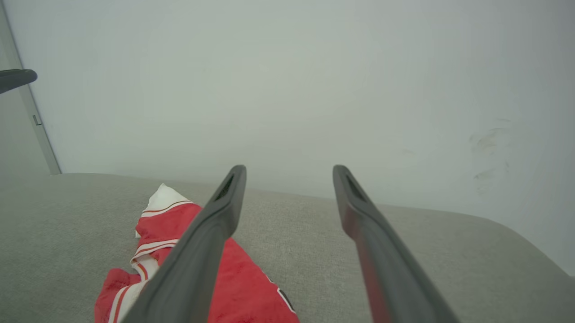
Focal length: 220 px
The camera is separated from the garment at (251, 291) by 21.0 centimeters.
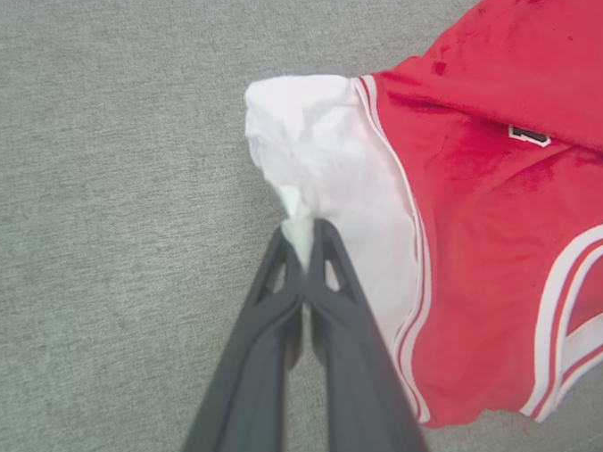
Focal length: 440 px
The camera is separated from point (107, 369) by 18.8 centimeters.
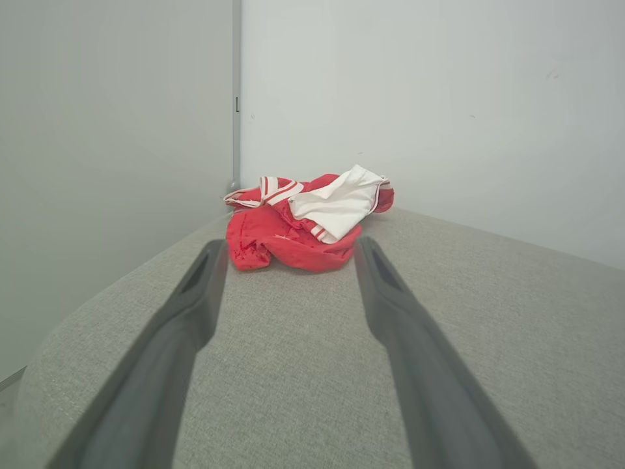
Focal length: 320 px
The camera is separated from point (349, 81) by 68.6 centimeters.
